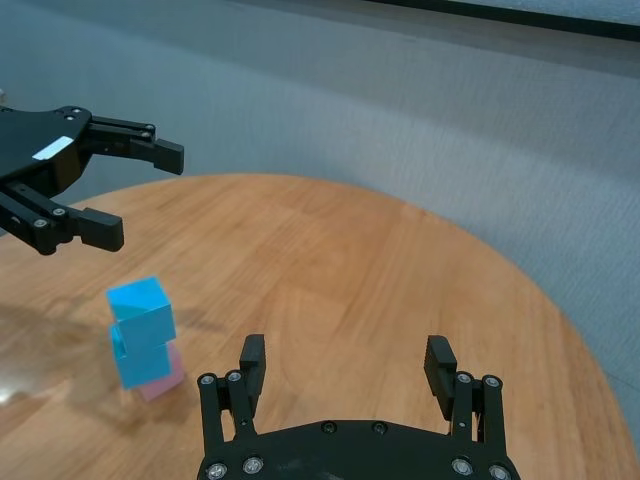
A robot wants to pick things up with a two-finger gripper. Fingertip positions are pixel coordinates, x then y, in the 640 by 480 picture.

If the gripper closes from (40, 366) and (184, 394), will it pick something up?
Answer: No

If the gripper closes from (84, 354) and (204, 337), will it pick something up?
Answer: Yes

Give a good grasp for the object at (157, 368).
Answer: [[94, 346], [189, 320]]

